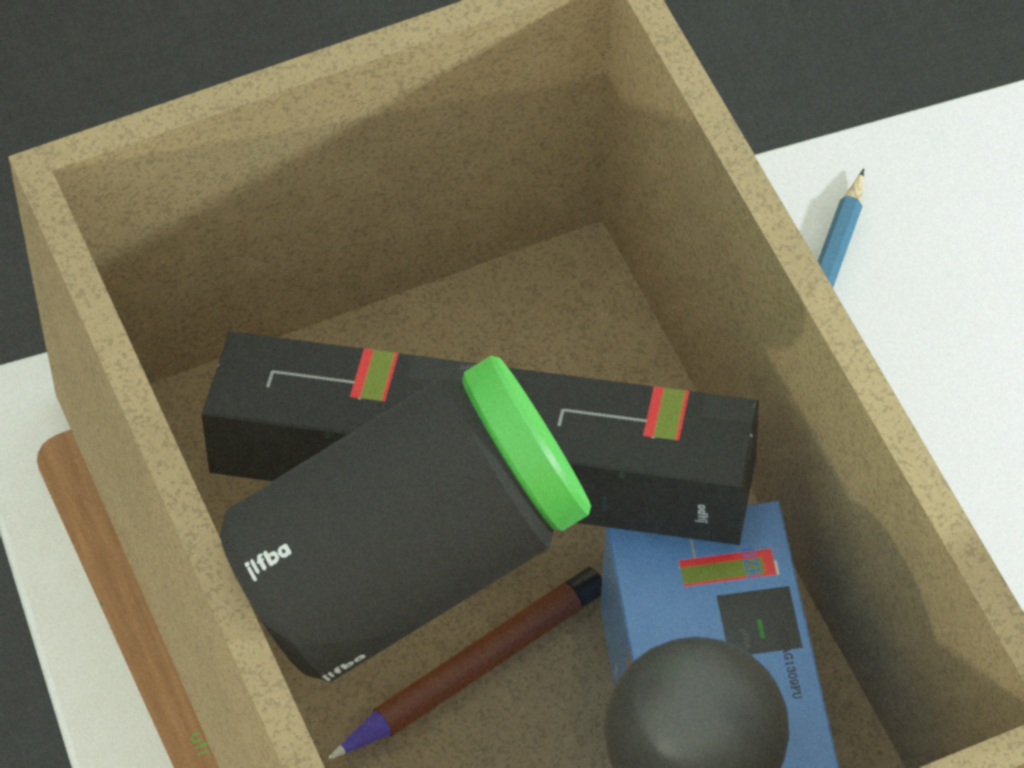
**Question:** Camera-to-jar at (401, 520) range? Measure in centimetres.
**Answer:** 121

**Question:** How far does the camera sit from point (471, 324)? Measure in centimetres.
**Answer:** 149

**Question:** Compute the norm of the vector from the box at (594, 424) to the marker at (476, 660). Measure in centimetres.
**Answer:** 12

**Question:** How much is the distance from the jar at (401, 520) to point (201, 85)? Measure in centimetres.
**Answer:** 131

